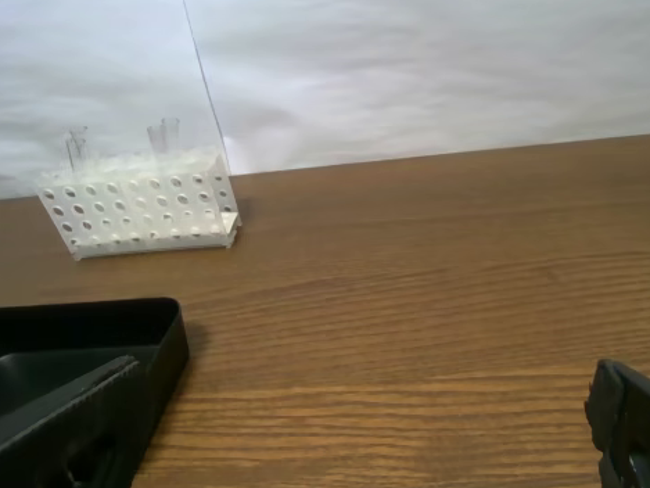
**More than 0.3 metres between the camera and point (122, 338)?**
Yep

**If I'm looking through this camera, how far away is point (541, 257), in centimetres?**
38.9 centimetres

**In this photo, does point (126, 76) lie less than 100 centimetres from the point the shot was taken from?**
Yep

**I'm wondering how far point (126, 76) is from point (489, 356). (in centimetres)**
54.8 centimetres

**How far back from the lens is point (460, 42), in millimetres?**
528 millimetres

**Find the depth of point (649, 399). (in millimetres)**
73 millimetres

